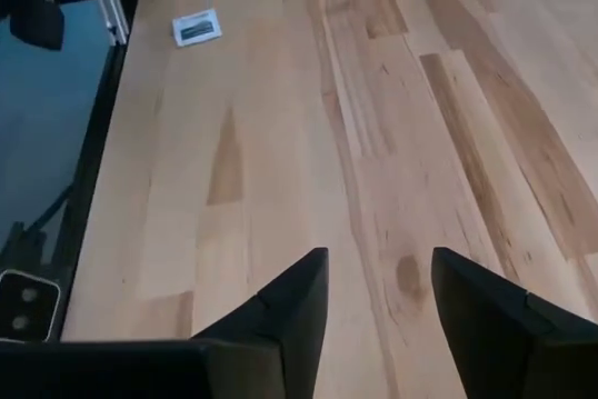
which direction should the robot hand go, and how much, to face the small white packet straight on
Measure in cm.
left by 18.8, up by 9.6
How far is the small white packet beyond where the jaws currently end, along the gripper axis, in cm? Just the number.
36.0
